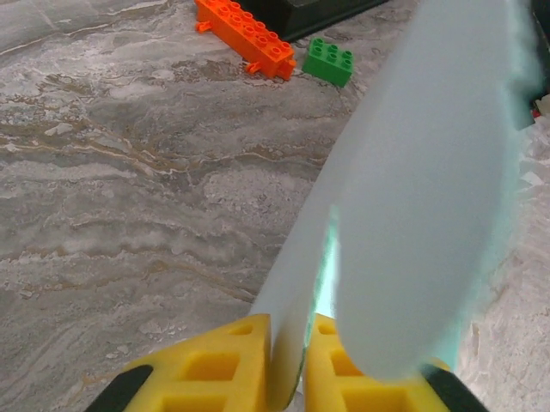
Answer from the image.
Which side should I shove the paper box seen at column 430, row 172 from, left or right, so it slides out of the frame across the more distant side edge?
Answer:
right
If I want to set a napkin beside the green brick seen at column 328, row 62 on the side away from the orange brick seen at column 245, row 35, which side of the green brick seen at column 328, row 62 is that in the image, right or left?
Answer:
right
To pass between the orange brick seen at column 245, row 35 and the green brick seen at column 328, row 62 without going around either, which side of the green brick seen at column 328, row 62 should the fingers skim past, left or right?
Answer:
left
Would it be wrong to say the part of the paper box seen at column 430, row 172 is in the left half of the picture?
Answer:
yes
